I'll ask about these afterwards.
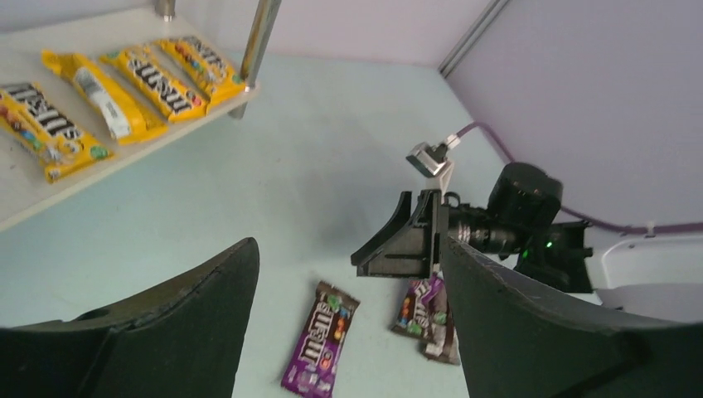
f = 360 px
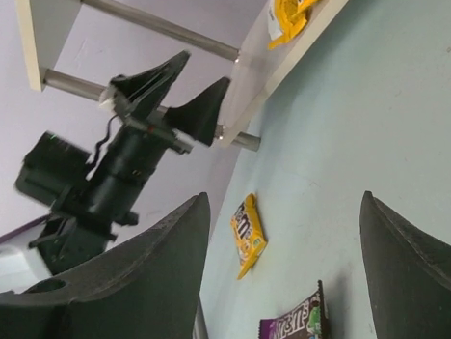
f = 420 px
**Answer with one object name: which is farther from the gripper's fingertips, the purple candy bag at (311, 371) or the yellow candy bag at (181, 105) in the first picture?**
The yellow candy bag

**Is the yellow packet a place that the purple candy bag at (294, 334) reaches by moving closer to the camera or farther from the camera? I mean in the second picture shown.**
Farther

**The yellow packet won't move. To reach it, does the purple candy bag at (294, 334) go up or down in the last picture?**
Up

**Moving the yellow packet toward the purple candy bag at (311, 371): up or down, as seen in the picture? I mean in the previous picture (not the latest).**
Down

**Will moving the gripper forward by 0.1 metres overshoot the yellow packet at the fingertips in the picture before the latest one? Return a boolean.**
False

